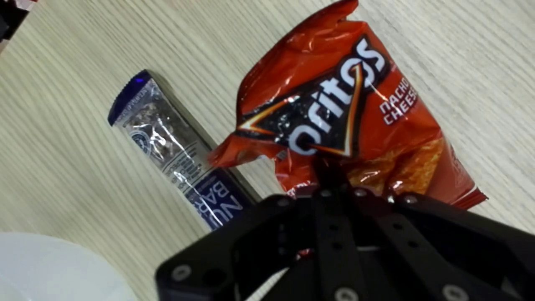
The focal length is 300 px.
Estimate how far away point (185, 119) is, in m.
0.216
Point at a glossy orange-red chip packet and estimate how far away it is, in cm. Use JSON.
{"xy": [331, 105], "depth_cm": 14.3}
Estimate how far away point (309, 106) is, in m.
0.143
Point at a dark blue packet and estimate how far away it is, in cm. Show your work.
Location: (143, 113)
Edge pixels: (159, 169), (199, 135)
Size in pixels = √((199 - 159)² + (169 - 135)²) = 52 px
Actual size ≈ 3.5 cm
Distance = focal length · actual size / size in pixels = 300 · 3.5 / 52 = 20.2 cm
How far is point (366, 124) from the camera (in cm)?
14.5
